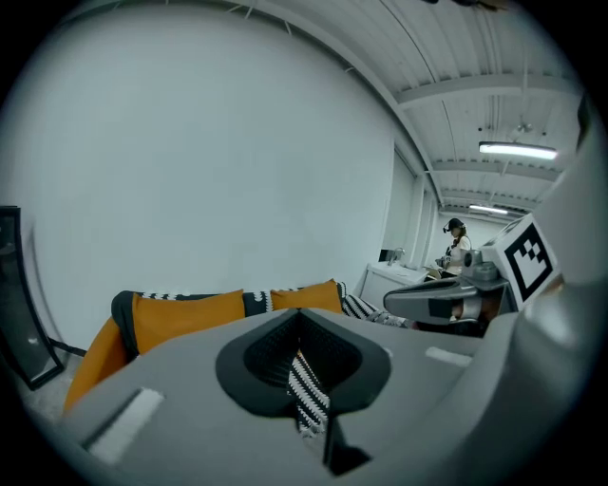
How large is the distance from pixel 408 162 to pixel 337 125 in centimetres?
143.6

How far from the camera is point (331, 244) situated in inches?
36.14

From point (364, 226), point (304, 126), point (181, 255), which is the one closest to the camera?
point (181, 255)

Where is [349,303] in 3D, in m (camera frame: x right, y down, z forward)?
(0.365, 0.479, 1.071)

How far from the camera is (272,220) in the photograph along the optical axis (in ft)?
2.223

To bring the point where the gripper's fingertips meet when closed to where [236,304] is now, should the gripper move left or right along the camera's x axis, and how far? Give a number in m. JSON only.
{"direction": "left", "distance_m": 0.307}

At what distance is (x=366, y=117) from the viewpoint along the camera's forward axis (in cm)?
90.6

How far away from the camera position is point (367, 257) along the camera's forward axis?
1217 mm

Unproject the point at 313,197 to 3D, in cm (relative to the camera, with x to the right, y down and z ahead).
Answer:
(5.9, -25.8, 78.0)

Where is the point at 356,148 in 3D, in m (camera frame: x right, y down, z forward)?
(0.389, -0.698, 0.900)

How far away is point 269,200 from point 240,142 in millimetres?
294

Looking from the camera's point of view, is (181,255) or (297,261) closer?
(181,255)

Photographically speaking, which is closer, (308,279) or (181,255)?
(181,255)

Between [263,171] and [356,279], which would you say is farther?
[356,279]

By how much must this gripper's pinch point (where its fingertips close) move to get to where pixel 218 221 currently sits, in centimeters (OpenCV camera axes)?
(-36.3, -14.7, 43.8)

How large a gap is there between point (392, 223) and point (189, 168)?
5.922 feet

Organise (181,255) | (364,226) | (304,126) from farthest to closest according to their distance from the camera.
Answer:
(364,226) > (304,126) > (181,255)

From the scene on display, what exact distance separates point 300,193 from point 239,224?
0.349 metres

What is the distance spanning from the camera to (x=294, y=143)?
654mm

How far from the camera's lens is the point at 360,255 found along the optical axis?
45.00 inches

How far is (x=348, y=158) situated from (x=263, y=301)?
1.038 meters

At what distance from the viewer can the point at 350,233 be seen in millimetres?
1002

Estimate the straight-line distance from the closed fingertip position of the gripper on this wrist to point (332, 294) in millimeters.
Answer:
845

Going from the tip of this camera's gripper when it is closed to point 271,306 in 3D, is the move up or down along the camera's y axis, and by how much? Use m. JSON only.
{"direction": "down", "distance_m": 0.278}

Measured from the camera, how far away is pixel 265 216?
655 millimetres

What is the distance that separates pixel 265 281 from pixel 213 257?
0.291 m

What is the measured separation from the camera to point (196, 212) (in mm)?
492
